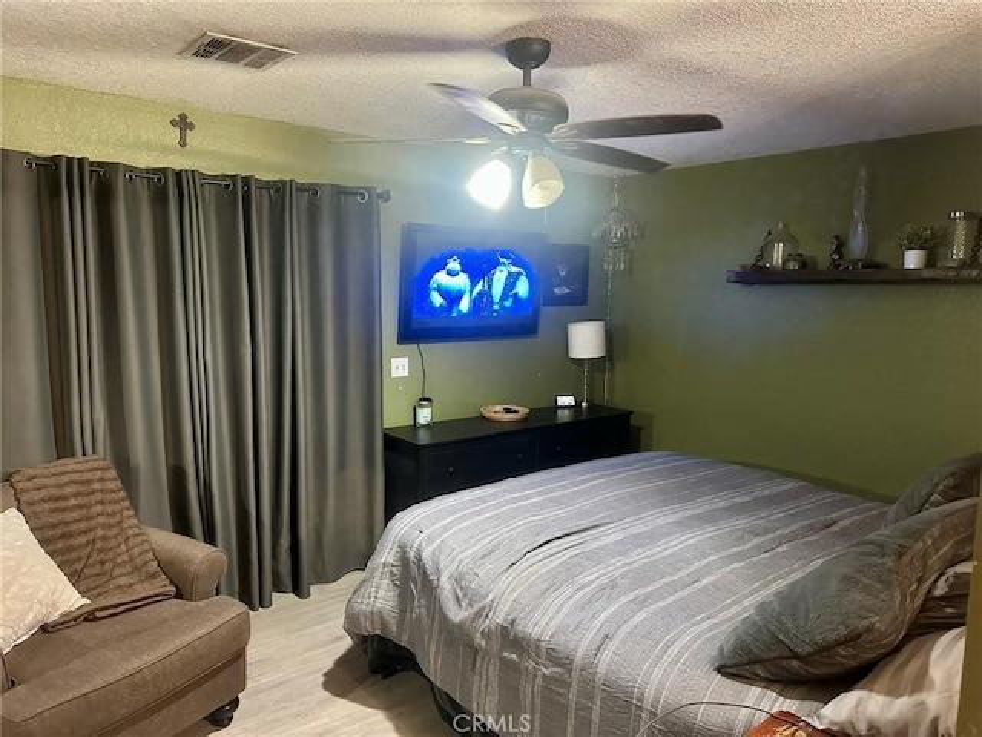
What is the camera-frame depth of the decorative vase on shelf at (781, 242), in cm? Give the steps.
Edge pixels: (780, 221), (780, 269)
Actual span across the line of sight ≈ 27.3 cm
Span in pixels = 269 − 221 = 48 px
Focal length ≈ 700 px
Distance from the camera = focal length × actual span ÷ span in pixels = 700 × 27.3 ÷ 48 = 398.1 cm
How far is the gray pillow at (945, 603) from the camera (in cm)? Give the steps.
Edge pixels: (973, 561), (911, 635)
Actual span across the line of sight ≈ 21.8 cm
Span in pixels = √((973 − 911)² + (635 − 561)²) = 97 px
Distance from the camera = focal length × actual span ÷ span in pixels = 700 × 21.8 ÷ 97 = 157.3 cm
